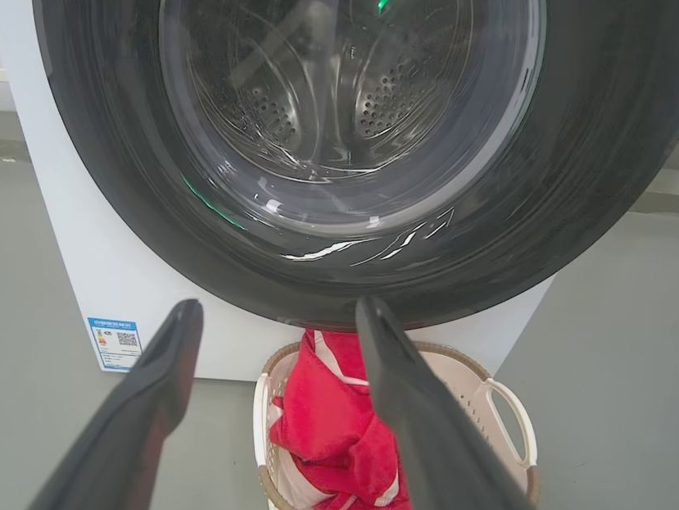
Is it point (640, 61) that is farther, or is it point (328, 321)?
point (328, 321)

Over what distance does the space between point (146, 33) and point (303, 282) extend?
280 mm

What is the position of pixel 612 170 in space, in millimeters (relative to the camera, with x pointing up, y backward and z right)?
(70, -355, 223)

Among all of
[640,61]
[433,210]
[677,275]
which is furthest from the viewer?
[677,275]

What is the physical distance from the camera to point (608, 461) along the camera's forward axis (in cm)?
61.2

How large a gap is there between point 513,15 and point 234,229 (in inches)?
12.04

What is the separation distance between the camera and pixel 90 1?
0.27 m

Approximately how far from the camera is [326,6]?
0.34 meters

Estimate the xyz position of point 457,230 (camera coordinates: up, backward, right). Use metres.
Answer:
(0.024, -0.411, 0.115)

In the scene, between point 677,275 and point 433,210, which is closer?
point 433,210

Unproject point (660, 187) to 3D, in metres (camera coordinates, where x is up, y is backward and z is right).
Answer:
(0.210, -1.343, 0.988)

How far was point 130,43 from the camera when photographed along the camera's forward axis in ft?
1.01

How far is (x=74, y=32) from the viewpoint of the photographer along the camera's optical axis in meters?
0.28

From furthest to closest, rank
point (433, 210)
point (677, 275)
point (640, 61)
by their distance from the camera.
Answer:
point (677, 275)
point (433, 210)
point (640, 61)

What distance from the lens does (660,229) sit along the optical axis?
125.0cm

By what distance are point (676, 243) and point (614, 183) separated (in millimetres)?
1075

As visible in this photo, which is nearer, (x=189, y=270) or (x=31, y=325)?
(x=189, y=270)

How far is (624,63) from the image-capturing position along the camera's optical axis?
12.52 inches

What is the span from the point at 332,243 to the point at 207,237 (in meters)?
0.13

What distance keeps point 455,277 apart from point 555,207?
10.8 cm

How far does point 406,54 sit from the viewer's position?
371mm

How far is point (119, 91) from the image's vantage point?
0.32 m

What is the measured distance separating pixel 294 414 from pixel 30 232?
0.78m
